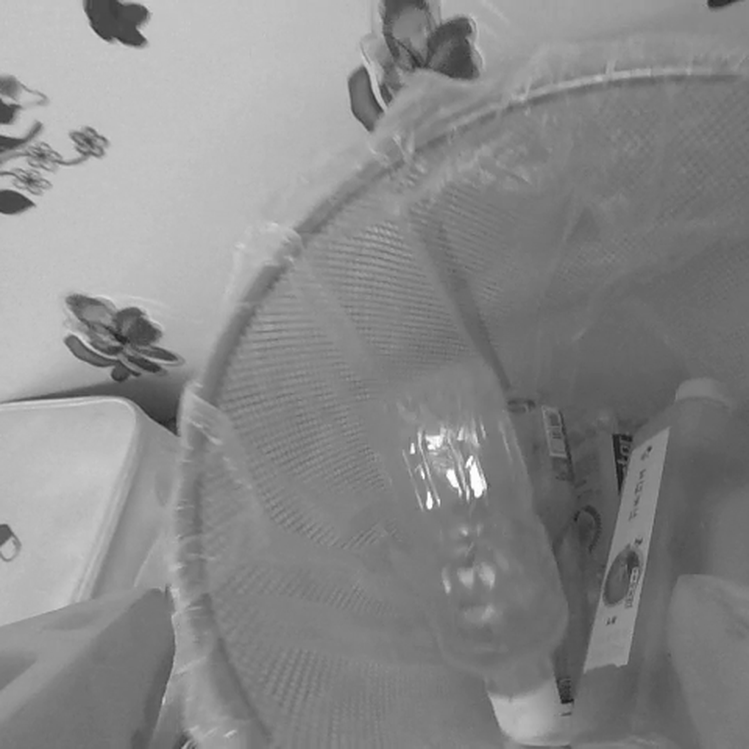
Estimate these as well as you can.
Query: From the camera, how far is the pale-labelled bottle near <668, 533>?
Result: 28.0 centimeters.
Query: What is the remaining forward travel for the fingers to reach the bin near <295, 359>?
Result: 15.8 centimeters.
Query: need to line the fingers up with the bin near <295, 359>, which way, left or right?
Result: Left.
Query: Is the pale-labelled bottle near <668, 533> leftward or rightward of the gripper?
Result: Right.
